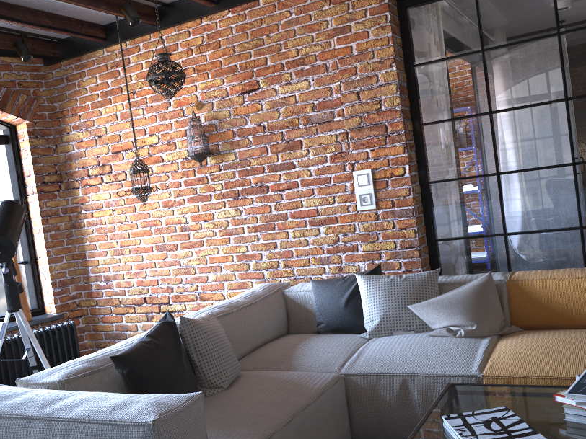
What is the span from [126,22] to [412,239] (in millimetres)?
2677

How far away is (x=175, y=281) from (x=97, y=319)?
916 mm

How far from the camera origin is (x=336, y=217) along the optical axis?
13.9ft

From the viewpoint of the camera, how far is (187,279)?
484 centimetres

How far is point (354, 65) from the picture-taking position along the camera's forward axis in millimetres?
4094

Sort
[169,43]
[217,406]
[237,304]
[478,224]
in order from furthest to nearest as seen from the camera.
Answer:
[169,43], [478,224], [237,304], [217,406]

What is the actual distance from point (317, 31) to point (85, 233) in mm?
2555

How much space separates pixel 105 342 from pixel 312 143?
98.5 inches

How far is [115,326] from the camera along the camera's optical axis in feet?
17.1

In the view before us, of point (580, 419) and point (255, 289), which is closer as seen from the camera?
point (580, 419)

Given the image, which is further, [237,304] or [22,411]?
[237,304]

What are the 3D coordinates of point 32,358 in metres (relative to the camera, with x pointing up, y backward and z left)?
(-0.98, -4.40, 1.82)

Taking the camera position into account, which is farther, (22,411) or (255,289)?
(255,289)

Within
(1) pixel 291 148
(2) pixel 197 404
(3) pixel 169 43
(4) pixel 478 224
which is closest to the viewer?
(2) pixel 197 404

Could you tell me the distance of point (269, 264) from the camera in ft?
14.8

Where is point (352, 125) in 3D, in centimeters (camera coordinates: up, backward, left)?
(61, -413, -38)

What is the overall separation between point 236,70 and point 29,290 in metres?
2.65

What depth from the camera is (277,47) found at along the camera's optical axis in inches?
170

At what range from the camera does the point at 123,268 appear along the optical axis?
201 inches

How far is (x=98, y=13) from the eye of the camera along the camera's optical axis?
181 inches

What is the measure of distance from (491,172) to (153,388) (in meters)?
2.46

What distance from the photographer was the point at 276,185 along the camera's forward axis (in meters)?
4.42

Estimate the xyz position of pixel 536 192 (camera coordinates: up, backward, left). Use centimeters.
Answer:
(16, -388, -145)
